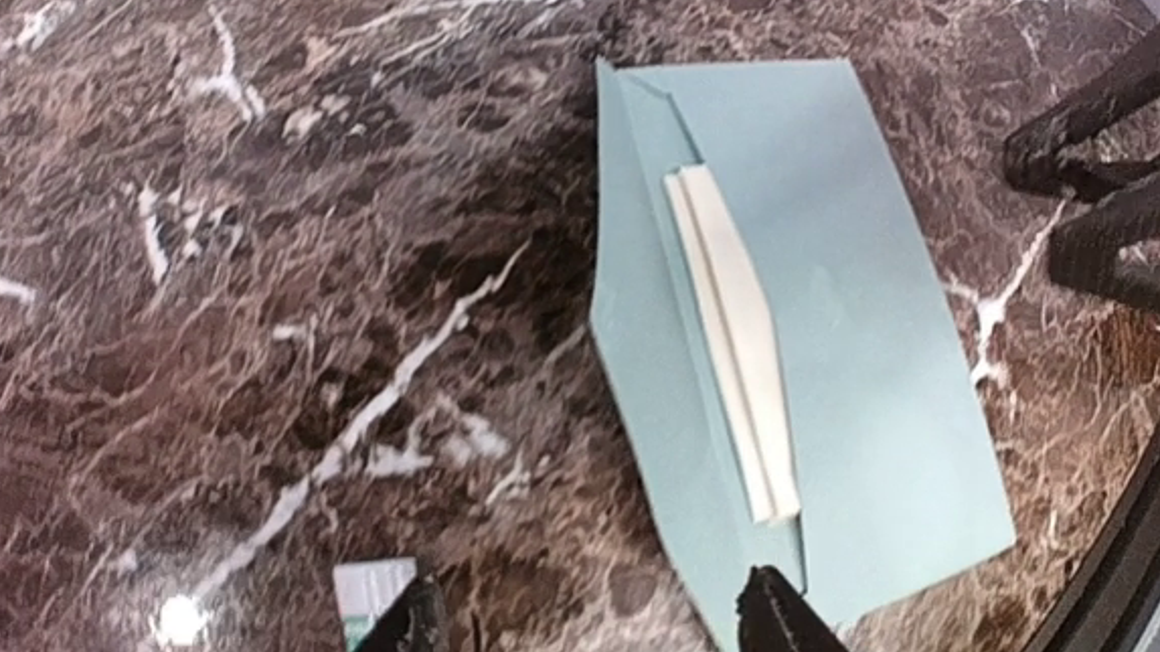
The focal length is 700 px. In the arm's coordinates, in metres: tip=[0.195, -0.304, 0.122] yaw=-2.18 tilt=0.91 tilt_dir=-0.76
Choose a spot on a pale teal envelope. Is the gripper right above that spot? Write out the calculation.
Pale teal envelope: pixel (905, 507)
Spot straight below the gripper: (521, 586)
Gap right in the picture ≈ 0.132 m
Gap up in the picture ≈ 0.019 m
Picture right, in the arm's axes = (cos(yaw), sin(yaw)) = (cos(-2.18), sin(-2.18)) = (-0.572, -0.820)
Picture up, in the arm's axes = (-sin(yaw), cos(yaw)) = (0.820, -0.572)
Move = gap right × picture right + gap up × picture up = 0.132 × (-0.572, -0.820) + 0.019 × (0.820, -0.572) = (-0.060, -0.119) m
New position = tip + move = (0.195, -0.304) + (-0.060, -0.119) = (0.135, -0.423) m
Distance to move = √((-0.060)² + (-0.119)²) = 0.133 m
Lined up (within 0.02 m)? 0.133 ≥ 0.02, so no
